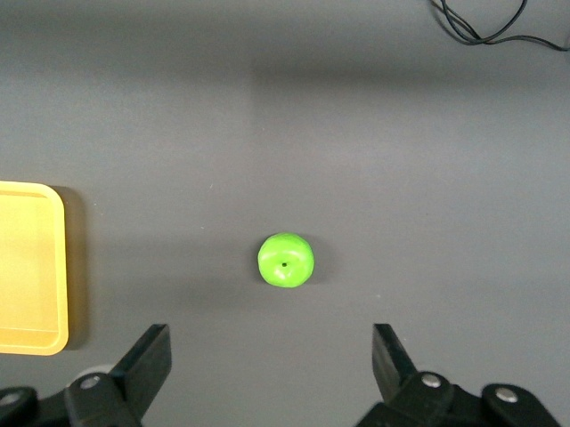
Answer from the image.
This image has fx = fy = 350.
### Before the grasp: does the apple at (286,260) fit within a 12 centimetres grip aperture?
yes

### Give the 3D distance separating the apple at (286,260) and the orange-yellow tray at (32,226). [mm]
398 millimetres

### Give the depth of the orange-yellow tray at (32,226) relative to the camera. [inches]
20.7 inches

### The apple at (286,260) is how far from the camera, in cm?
46.4 centimetres

